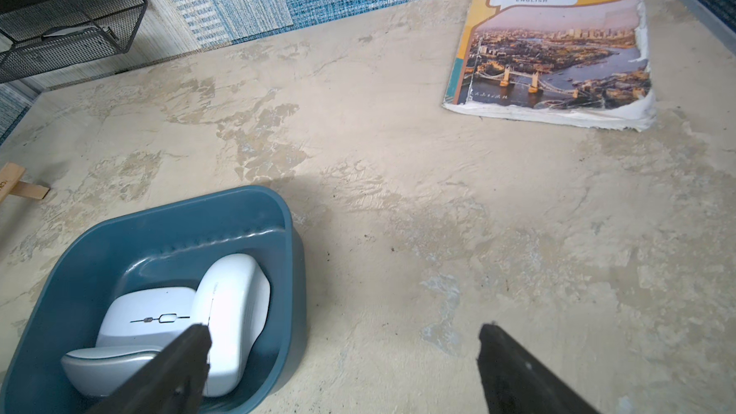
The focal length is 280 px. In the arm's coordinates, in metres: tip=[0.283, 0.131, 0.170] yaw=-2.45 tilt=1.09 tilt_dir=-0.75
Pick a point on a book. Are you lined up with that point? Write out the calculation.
Book: pixel (552, 60)
Spot straight below the gripper: (393, 373)
Error right in the image ≈ 0.206 m
Error up in the image ≈ 0.276 m
Image right, in the arm's axes = (cos(yaw), sin(yaw)) = (cos(-2.45), sin(-2.45)) = (-0.770, -0.638)
Image up, in the arm's axes = (-sin(yaw), cos(yaw)) = (0.638, -0.770)
Move = error right × image right + error up × image up = 0.206 × (-0.770, -0.638) + 0.276 × (0.638, -0.770) = (0.017, -0.344) m
New position = tip + move = (0.283, 0.131) + (0.017, -0.344) = (0.300, -0.213) m
Length of the move = √(0.017² + (-0.344)²) = 0.344 m
Lined up (within 0.02 m)? 0.344 ≥ 0.02, so no
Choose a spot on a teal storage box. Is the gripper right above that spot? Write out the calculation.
Teal storage box: pixel (156, 247)
Spot straight below the gripper: (393, 373)
Error right in the image ≈ -0.258 m
Error up in the image ≈ 0.114 m
Image right, in the arm's axes = (cos(yaw), sin(yaw)) = (cos(-2.45), sin(-2.45)) = (-0.770, -0.638)
Image up, in the arm's axes = (-sin(yaw), cos(yaw)) = (0.638, -0.770)
Move = error right × image right + error up × image up = -0.258 × (-0.770, -0.638) + 0.114 × (0.638, -0.770) = (0.271, 0.077) m
New position = tip + move = (0.283, 0.131) + (0.271, 0.077) = (0.554, 0.208) m
Length of the move = √(0.271² + 0.077²) = 0.282 m
Lined up (within 0.02 m)? 0.282 ≥ 0.02, so no
